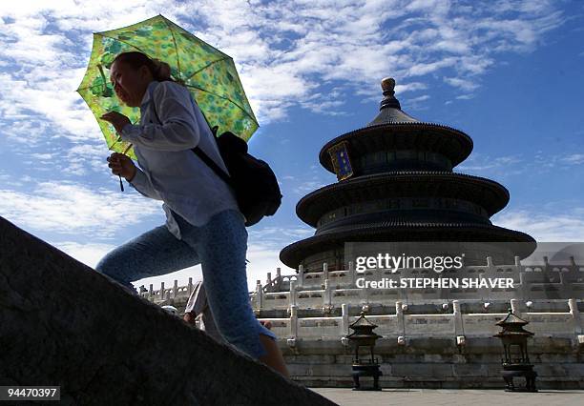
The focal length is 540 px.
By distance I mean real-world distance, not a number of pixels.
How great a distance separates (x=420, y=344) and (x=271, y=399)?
1241 centimetres

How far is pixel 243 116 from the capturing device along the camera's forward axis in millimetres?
3486

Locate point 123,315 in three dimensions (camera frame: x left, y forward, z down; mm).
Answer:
(538, 1722, 361)

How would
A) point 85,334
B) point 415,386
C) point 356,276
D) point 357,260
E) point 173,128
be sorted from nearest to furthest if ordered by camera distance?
point 85,334 < point 173,128 < point 415,386 < point 356,276 < point 357,260

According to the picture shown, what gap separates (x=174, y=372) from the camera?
5.74ft

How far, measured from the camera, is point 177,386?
1.74m

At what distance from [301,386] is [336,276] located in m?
16.7

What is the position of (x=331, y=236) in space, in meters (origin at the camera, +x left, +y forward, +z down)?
(-2.01, 27.34, 1.72)

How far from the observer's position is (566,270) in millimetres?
19516

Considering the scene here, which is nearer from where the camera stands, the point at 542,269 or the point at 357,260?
the point at 542,269

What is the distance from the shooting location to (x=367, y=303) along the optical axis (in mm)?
15820

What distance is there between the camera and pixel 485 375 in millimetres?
13258

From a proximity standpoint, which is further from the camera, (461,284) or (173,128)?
(461,284)

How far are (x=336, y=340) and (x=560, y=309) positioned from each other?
6.52 metres

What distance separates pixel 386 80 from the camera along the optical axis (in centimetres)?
3603

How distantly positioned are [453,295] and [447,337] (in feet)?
10.3

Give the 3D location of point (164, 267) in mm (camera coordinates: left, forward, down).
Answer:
(616, 2607, 312)

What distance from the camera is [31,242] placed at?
1625 mm

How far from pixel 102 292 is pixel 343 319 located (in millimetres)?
12845

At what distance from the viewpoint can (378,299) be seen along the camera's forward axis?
1623 cm

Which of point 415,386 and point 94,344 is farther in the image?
point 415,386

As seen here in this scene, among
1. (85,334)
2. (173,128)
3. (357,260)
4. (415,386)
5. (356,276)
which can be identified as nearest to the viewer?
(85,334)

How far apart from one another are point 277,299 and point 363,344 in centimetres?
465
